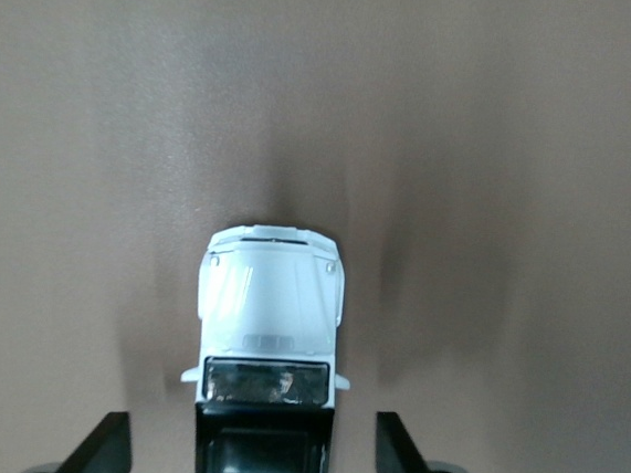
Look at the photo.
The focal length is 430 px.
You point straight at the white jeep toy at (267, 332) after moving 0.6 cm to the right and 4.0 cm up.
